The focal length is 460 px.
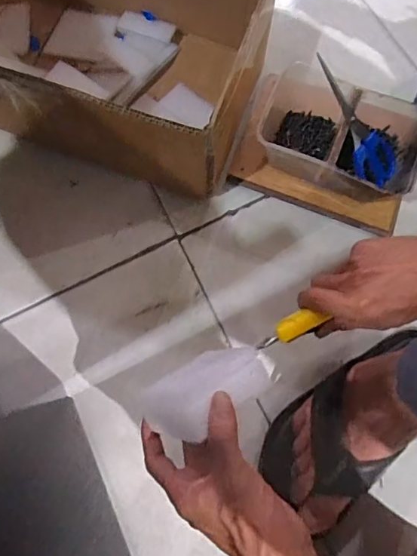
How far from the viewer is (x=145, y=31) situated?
0.568 m

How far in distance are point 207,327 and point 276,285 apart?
9.1 cm

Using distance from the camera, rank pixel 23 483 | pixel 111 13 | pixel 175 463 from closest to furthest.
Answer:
pixel 175 463, pixel 23 483, pixel 111 13

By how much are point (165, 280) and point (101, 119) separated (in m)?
0.200

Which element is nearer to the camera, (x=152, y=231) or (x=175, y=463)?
(x=175, y=463)

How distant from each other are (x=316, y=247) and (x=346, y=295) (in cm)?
16.0

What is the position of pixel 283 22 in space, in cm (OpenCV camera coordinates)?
(10.8, -36.2, 60.0)

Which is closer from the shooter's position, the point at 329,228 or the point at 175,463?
the point at 175,463

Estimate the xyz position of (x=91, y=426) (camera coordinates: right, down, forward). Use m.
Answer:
(-0.123, 0.150, 0.514)

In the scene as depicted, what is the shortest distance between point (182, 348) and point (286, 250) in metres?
0.165

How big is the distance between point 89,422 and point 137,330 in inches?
4.08

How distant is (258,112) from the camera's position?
1.804 ft

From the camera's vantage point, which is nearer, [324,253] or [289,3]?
[324,253]

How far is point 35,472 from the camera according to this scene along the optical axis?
18.27 inches

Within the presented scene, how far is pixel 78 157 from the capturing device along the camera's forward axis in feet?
1.816

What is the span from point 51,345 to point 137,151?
23.6 cm

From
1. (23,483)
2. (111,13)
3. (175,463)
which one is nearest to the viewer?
(175,463)

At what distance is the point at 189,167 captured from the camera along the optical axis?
46.7 centimetres

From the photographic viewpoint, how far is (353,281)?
1.285 feet

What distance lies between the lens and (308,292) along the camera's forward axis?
1.373 feet

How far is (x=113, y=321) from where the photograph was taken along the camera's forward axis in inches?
20.72

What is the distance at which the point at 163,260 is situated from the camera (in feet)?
1.788

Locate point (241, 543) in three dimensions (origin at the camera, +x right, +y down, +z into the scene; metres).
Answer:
(0.021, 0.171, 0.343)
